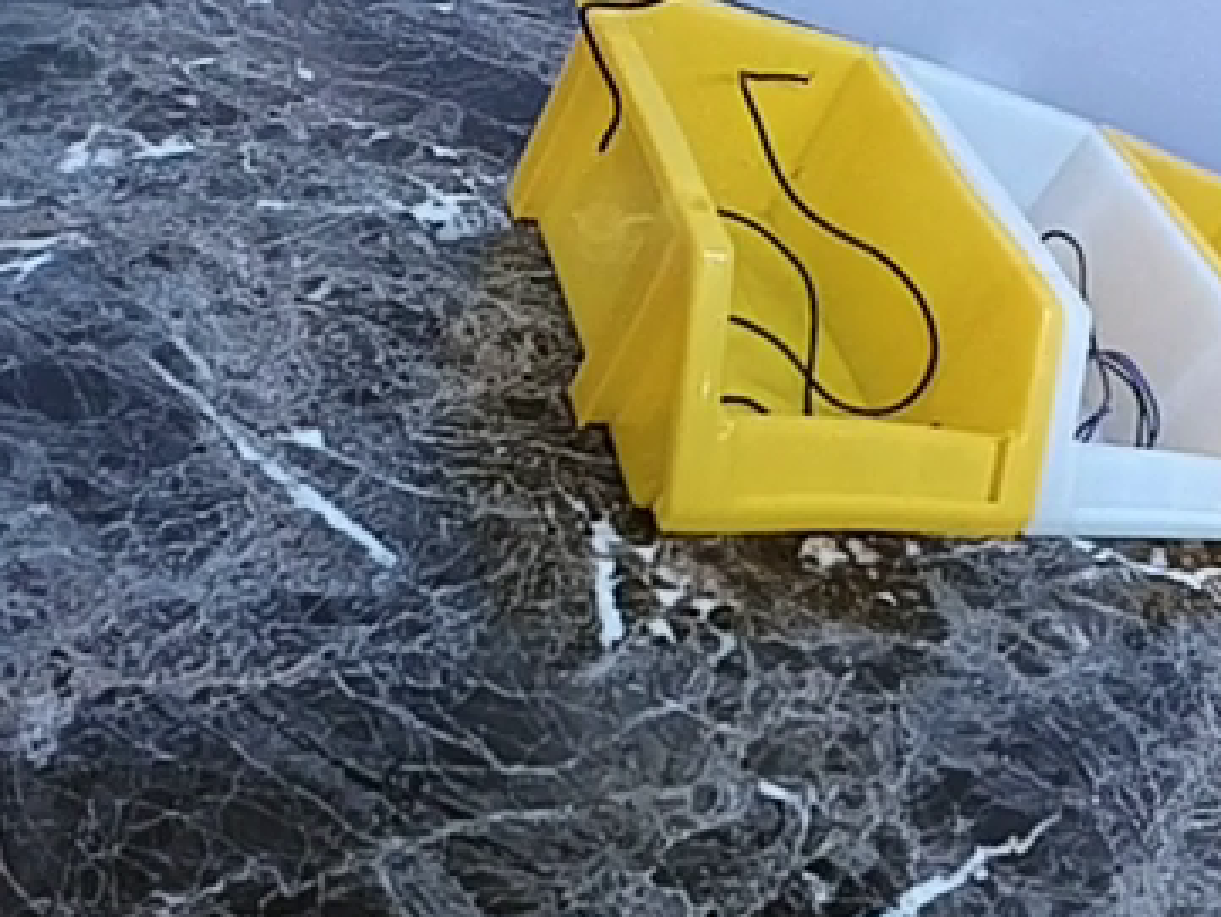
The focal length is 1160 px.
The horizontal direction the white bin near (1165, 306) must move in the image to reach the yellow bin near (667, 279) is left.
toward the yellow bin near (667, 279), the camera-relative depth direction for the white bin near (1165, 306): closer
